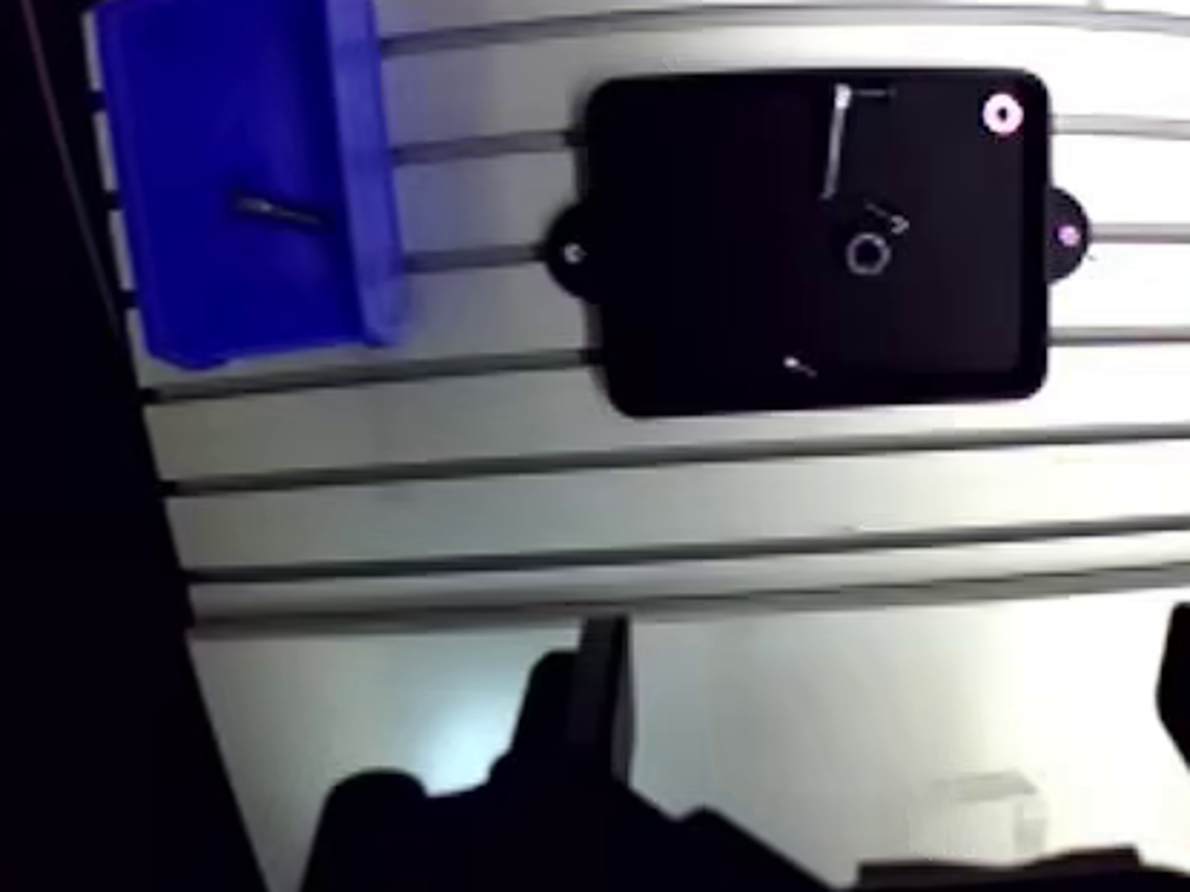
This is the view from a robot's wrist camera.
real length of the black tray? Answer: approximately 244 mm
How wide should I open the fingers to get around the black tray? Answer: approximately 153 mm
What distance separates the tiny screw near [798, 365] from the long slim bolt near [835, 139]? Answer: approximately 103 mm
